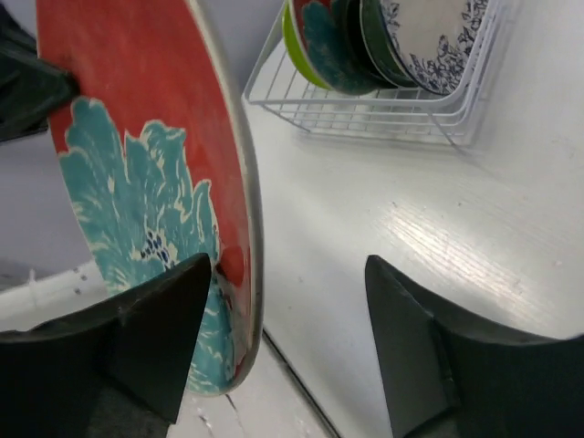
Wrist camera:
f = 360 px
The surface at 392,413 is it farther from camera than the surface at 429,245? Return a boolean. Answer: false
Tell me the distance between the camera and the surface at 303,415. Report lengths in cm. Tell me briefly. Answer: Its depth is about 41.6 centimeters.
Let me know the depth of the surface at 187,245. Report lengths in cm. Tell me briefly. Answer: 16.3 centimeters or so.
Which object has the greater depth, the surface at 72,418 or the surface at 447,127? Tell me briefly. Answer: The farther one is the surface at 447,127.
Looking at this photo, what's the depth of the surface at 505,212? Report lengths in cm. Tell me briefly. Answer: It's roughly 36.7 centimeters from the lens.
